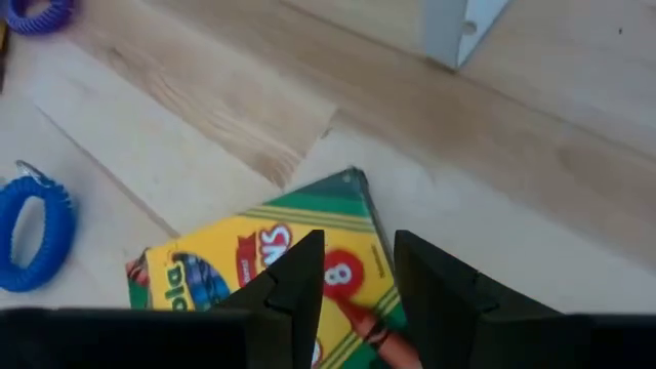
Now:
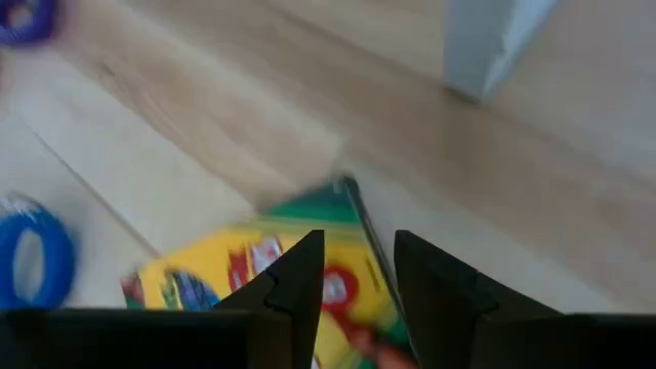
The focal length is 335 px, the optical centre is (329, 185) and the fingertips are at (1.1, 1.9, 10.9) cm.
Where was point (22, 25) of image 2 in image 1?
[37, 13]
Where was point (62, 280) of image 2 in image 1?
[60, 250]
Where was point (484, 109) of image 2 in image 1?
[461, 77]
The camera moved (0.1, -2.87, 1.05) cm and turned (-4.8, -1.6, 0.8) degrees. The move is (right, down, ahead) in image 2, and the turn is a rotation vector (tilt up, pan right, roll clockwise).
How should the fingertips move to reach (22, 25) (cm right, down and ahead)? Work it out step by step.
Match in image 1: (37, 13)
Lens distortion: small
Corrected for the turn = (37, 13) rotated by (4.8, 1.6, -0.8) degrees = (37, -15)
Disparity in y = -15 - 25 = -40 px
Pixels from centre = -15 - 185 = -200 px
Depth = (focal length × move down - pixels from centre × move ahead) / disparity = (335 × (-2.87) - (-200) × 1.05) / (-40) = (-961.45 - (-210)) / (-40) = -751.45 / (-40) = 18.8 cm
Right of the camera ≈ -17.4 cm
Down from the camera ≈ -9.1 cm
From the fingertips = (right, down, depth) - fingertips = (-17.4, -9.1, 18.8) - (1.1, 1.9, 10.9) = (-18.5, -11.0, 7.9) cm
Between the fingers? no
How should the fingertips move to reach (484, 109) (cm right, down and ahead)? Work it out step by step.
Match in image 1: (461, 77)
Lens distortion: small
Corrected for the turn = (461, 77) rotated by (4.8, 1.6, -0.8) degrees = (475, 42)
Disparity in y = 42 - 109 = -67 px
Pixels from centre = 42 - 185 = -143 px
Depth = (focal length × move down - pixels from centre × move ahead) / disparity = (335 × (-2.87) - (-143) × 1.05) / (-67) = (-961.45 - (-150.15)) / (-67) = -811.3 / (-67) = 12.1 cm
Right of the camera = (x - centre x) × depth / focal length = (484 - 329) × 12.1 / 335 = 5.6 cm
Down from the camera = (y - centre y) × depth / focal length = (109 - 185) × 12.1 / 335 = -2.7 cm
From the fingertips = (right, down, depth) - fingertips = (5.6, -2.7, 12.1) - (1.1, 1.9, 10.9) = (4.5, -4.6, 1.2) cm
Between the fingers? no
